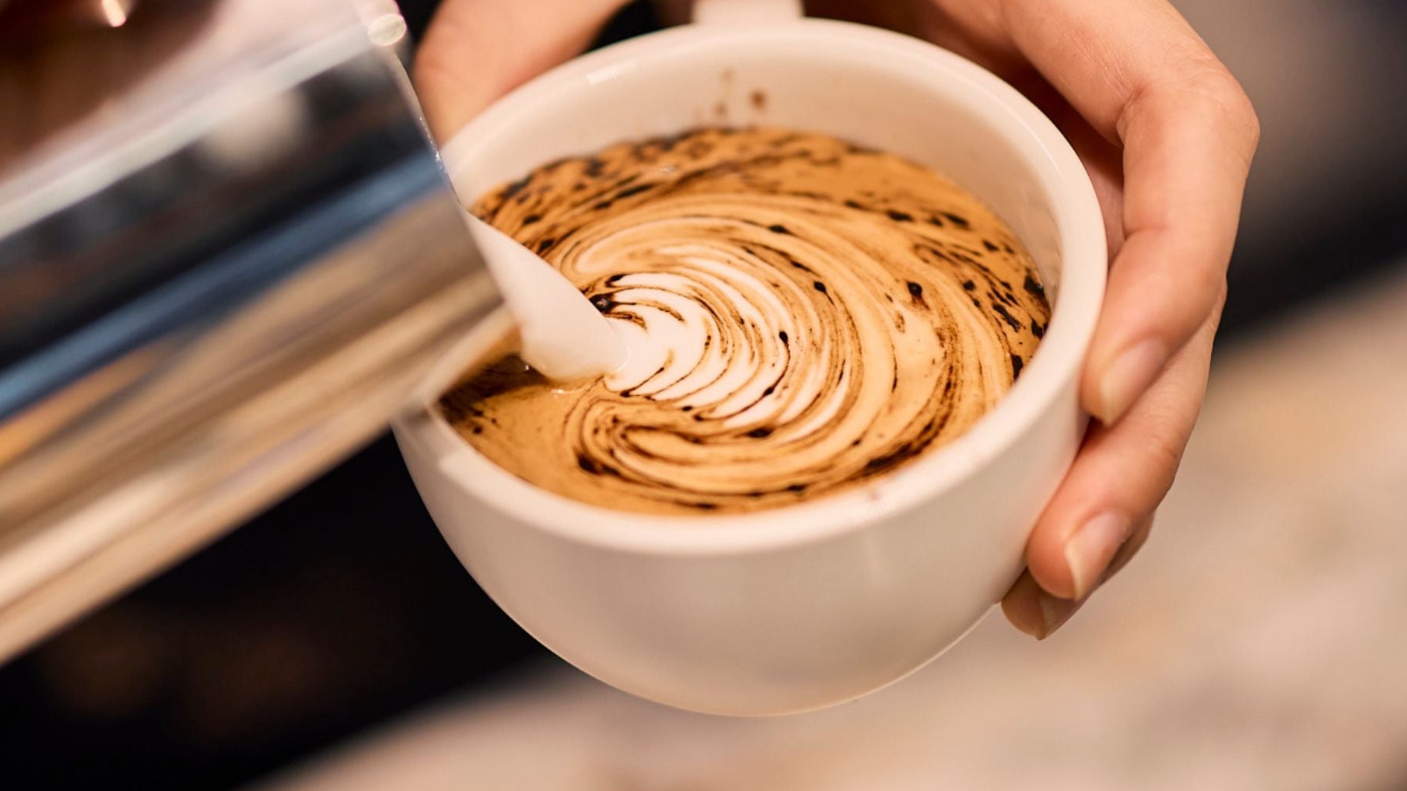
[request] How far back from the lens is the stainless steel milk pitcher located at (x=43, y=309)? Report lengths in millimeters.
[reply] 265 mm
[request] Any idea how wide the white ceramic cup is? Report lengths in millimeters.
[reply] 101 mm
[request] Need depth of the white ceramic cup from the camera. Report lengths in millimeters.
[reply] 317 mm
